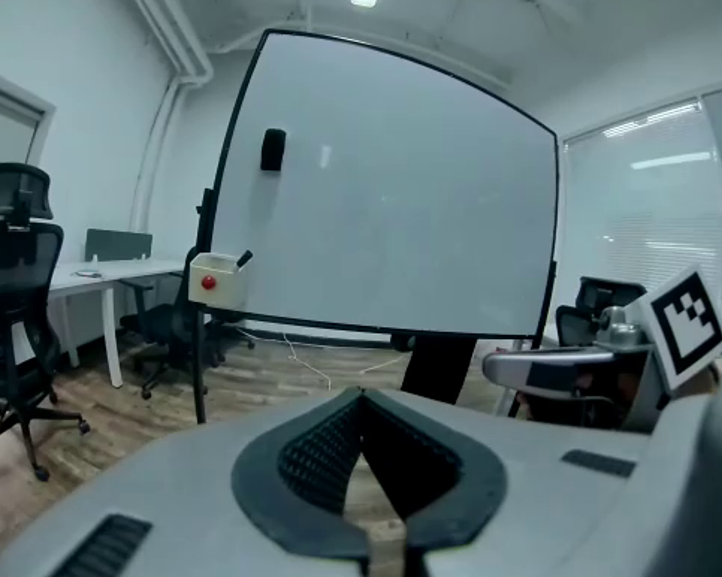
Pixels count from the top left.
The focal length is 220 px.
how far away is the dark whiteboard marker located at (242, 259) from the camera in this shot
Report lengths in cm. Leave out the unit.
44.0
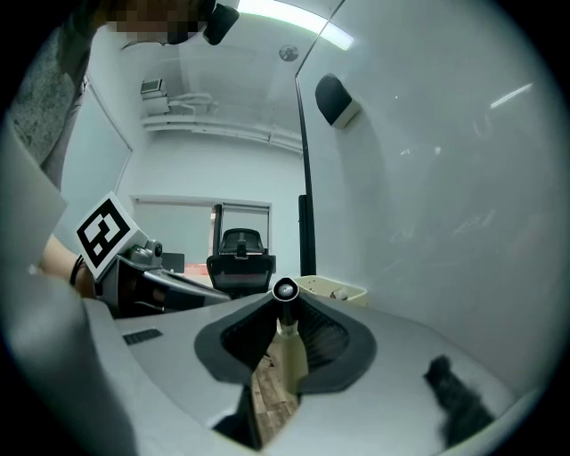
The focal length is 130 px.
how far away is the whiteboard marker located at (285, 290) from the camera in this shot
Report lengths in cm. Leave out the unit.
9.2
